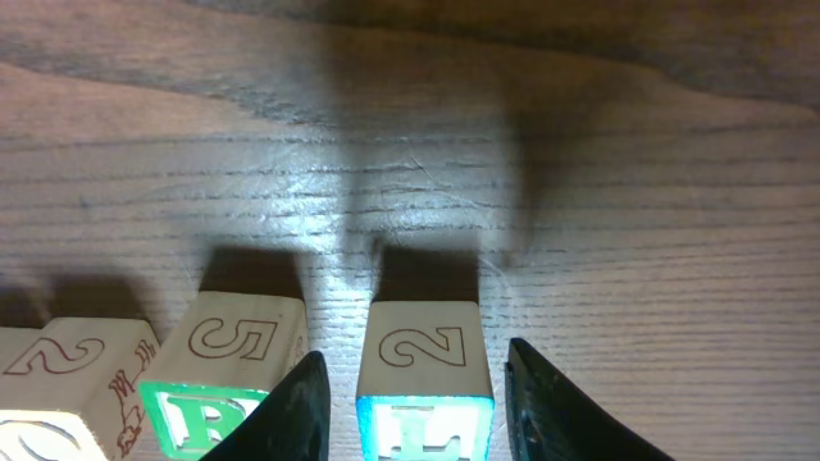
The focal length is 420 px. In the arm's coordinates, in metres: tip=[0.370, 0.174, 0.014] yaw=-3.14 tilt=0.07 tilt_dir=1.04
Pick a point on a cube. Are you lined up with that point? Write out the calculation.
Cube: pixel (426, 404)
Going straight down, the gripper lands at: (404, 381)
Offset right in the picture ≈ 0.005 m
Offset up in the picture ≈ -0.001 m
Picture right, in the arm's axes = (cos(yaw), sin(yaw)) = (cos(-3.14), sin(-3.14)) = (-1.000, -0.002)
Picture up, in the arm's axes = (-sin(yaw), cos(yaw)) = (0.002, -1.000)
Move = offset right × picture right + offset up × picture up = 0.005 × (-1.000, -0.002) + (-0.001) × (0.002, -1.000) = (-0.005, 0.001) m
New position = tip + move = (0.370, 0.174) + (-0.005, 0.001) = (0.365, 0.175) m
Distance to move = √((-0.005)² + 0.001²) = 0.005 m
Lined up (within 0.02 m)? 0.005 < 0.02, so yes
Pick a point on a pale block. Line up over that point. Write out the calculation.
Pale block: pixel (235, 346)
Going straight down, the gripper lands at: (404, 381)
Offset right in the picture ≈ -0.040 m
Offset up in the picture ≈ 0.004 m
Picture right, in the arm's axes = (cos(yaw), sin(yaw)) = (cos(-3.14), sin(-3.14)) = (-1.000, -0.002)
Picture up, in the arm's axes = (-sin(yaw), cos(yaw)) = (0.002, -1.000)
Move = offset right × picture right + offset up × picture up = -0.040 × (-1.000, -0.002) + 0.004 × (0.002, -1.000) = (0.040, -0.004) m
New position = tip + move = (0.370, 0.174) + (0.040, -0.004) = (0.410, 0.170) m
Distance to move = √(0.040² + (-0.004)²) = 0.040 m
Lined up before the move (within 0.02 m)? 0.040 ≥ 0.02, so no
